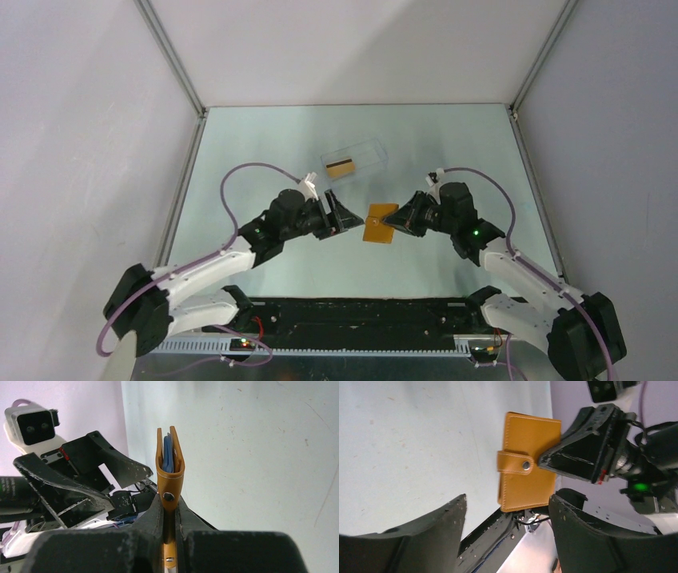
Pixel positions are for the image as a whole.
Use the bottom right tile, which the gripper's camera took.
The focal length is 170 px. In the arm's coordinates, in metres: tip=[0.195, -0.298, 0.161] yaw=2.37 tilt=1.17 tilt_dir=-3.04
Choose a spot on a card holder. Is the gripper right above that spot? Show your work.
Card holder: at (527, 436)
Spot straight below the gripper: (413, 486)
Error right in the picture ≈ 0.046 m
Error up in the picture ≈ 0.059 m
Picture right, in the arm's axes = (cos(yaw), sin(yaw)) = (cos(2.37), sin(2.37)) = (-0.717, 0.697)
Picture up, in the arm's axes = (-sin(yaw), cos(yaw)) = (-0.697, -0.717)
Move = error right * picture right + error up * picture up = 0.046 * (-0.717, 0.697) + 0.059 * (-0.697, -0.717) = (-0.074, -0.010) m
Goal = tip + move = (0.195, -0.298) + (-0.074, -0.010) = (0.121, -0.308) m
Length of the move = sqrt((-0.074)^2 + (-0.010)^2) = 0.075 m
Lined up (within 0.02 m)? 0.075 >= 0.02, so no
